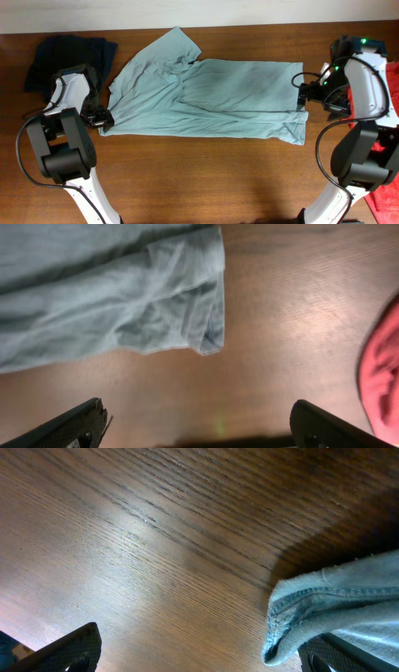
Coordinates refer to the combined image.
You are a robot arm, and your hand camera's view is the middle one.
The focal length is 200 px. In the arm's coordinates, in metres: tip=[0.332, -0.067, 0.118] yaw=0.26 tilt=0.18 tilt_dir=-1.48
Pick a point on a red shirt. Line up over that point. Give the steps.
Red shirt: pixel (380, 379)
Spot straight below the gripper: (202, 301)
Gap right in the image ≈ 0.219 m
Gap up in the image ≈ -0.100 m
Image right, in the arm's axes = (cos(yaw), sin(yaw)) = (cos(0.26), sin(0.26)) = (0.966, 0.257)
Image up, in the arm's axes = (-sin(yaw), cos(yaw)) = (-0.257, 0.966)
Move = gap right × image right + gap up × image up = 0.219 × (0.966, 0.257) + (-0.100) × (-0.257, 0.966) = (0.237, -0.040) m
Target = tip + move = (0.332, -0.067) + (0.237, -0.040) = (0.569, -0.107) m
Length of the move = √(0.237² + (-0.040)²) = 0.240 m
Lined up before the move (within 0.02 m)? 0.240 ≥ 0.02, so no
